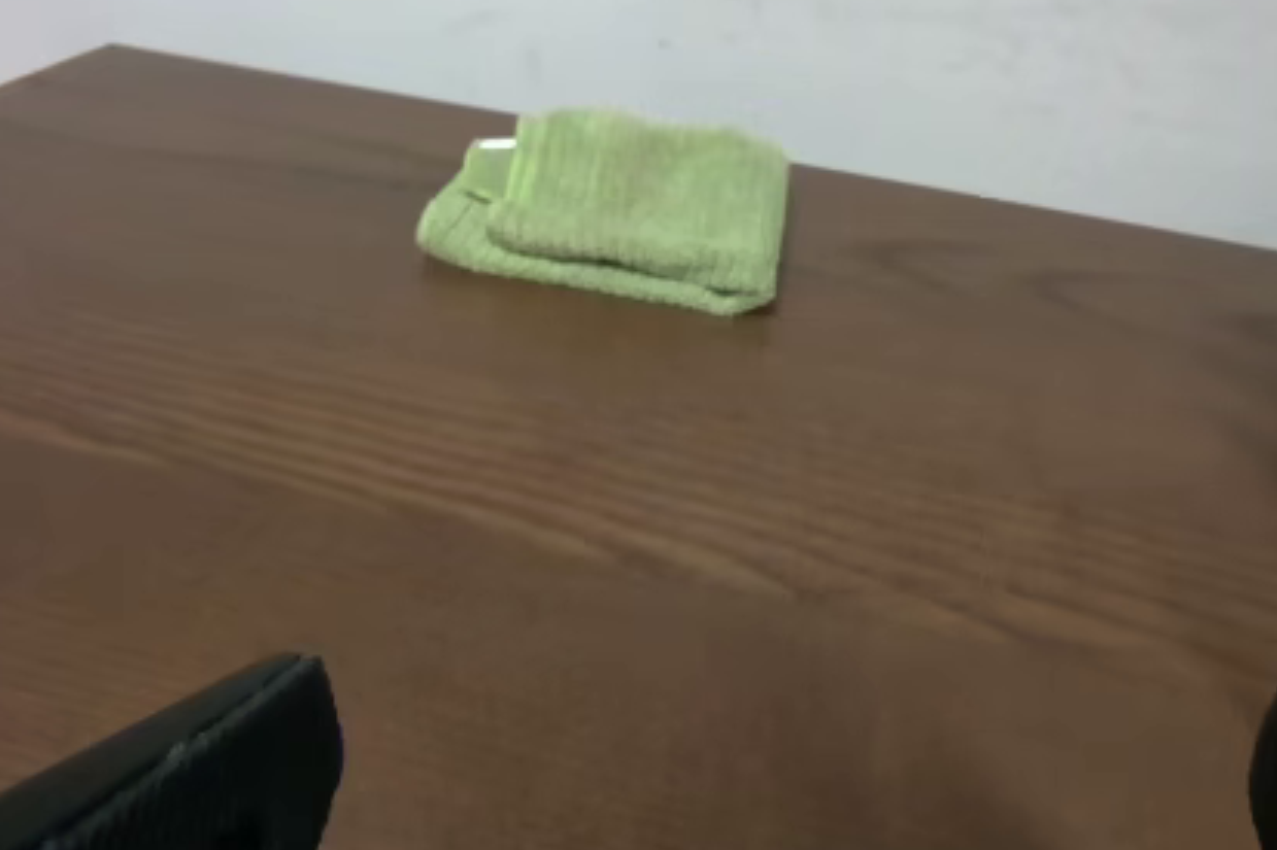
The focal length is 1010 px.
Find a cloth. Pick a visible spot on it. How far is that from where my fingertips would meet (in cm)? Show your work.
Where the fingertips would meet: pixel (781, 714), depth ≈ 9.5 cm
Cloth: pixel (629, 205), depth ≈ 48.2 cm
Ahead = object depth − fingertip depth = 48.2 − 9.5 = 38.7 cm
Right of the fingertips ≈ -7.7 cm
Down from the fingertips ≈ -10.7 cm
Total distance = √(ahead² + right² + down²) = √(38.7² + (-7.7)² + (-10.7)²) = 40.9 cm
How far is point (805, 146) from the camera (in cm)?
63.1
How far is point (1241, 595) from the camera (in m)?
0.351
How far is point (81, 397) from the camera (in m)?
0.366
